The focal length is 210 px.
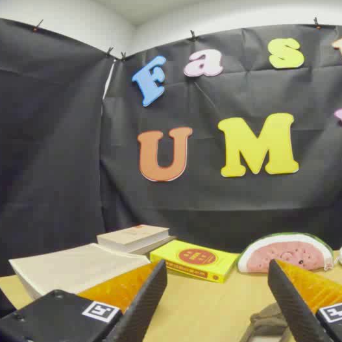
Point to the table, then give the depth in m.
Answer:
(207,320), 0.327 m

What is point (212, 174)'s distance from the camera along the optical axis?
3.207ft

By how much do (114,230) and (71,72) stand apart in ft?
3.894

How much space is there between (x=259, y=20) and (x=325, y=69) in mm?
692

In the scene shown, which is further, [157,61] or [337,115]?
[157,61]

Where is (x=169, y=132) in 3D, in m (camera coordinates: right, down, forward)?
(-0.013, -0.241, 1.126)

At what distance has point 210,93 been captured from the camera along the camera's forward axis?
3.355 feet

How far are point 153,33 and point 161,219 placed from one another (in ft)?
5.861

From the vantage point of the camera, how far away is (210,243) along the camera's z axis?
3.080ft

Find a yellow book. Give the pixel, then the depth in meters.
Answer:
(194, 260), 0.613 meters

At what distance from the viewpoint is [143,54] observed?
133.0 centimetres

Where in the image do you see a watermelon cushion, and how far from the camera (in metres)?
[286, 252], 0.506 metres

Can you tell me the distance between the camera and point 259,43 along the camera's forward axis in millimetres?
894

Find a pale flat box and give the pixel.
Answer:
(77, 269)

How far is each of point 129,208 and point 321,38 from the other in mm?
1591

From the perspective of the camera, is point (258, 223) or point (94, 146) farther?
point (94, 146)

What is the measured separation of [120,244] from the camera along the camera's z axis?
2.259ft

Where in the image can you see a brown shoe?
(262, 340)

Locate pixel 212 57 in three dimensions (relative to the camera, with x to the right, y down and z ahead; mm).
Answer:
(197, -759, 1033)

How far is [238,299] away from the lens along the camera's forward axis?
40.1 centimetres

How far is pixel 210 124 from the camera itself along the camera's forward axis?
1.009 meters

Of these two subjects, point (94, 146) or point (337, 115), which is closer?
point (337, 115)
